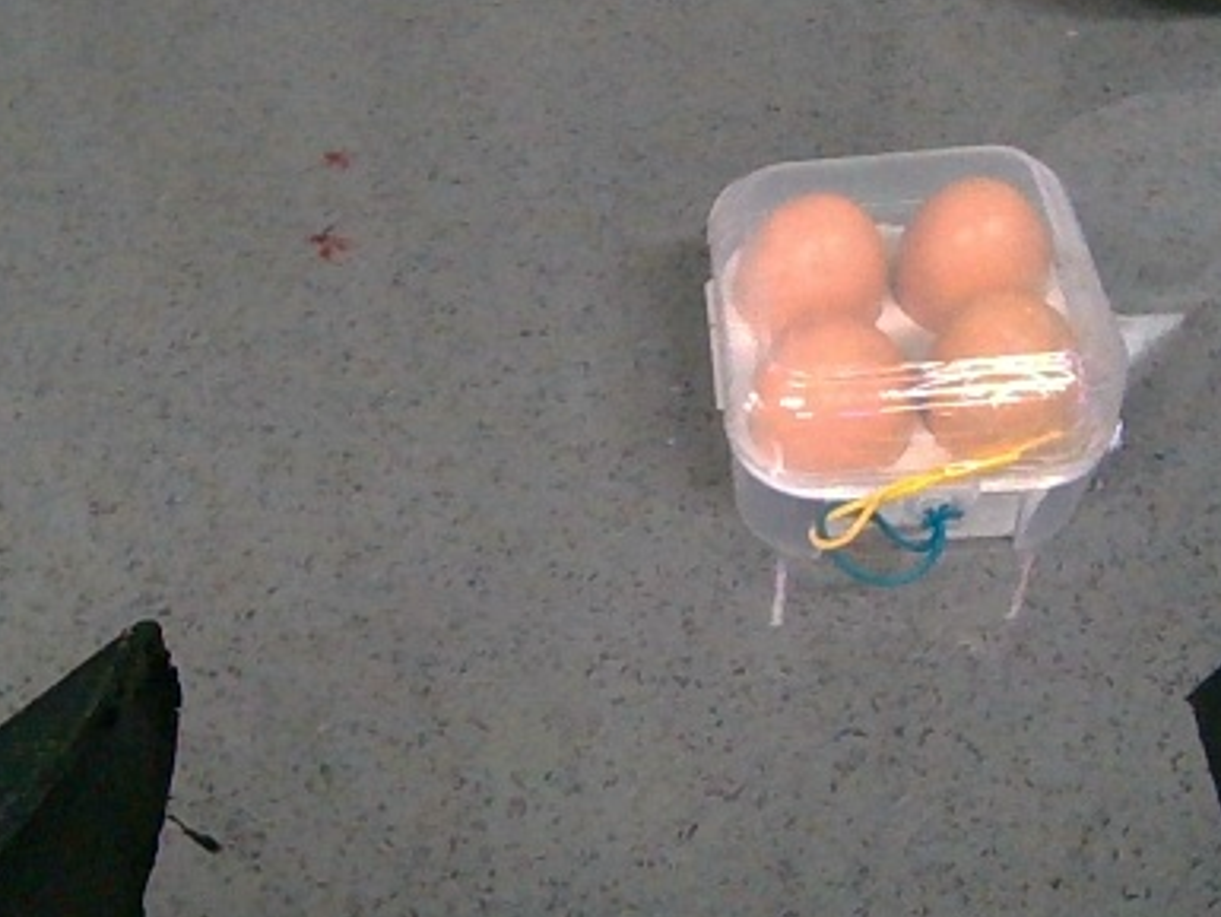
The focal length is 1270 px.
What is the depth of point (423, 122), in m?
0.49
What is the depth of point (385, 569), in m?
0.35
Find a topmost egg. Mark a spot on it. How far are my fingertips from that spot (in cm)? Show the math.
Where the fingertips would meet: at (679, 675), depth ≈ 10.2 cm
Topmost egg: at (975, 242), depth ≈ 33.6 cm
Forward = object depth - fingertip depth = 33.6 - 10.2 = 23.4 cm
Right of the fingertips ≈ 9.9 cm
Down from the fingertips ≈ -6.5 cm
Total distance = √(forward² + right² + down²) = √(23.4² + 9.9² + (-6.5)²) = 26.2 cm
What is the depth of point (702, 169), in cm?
45.4
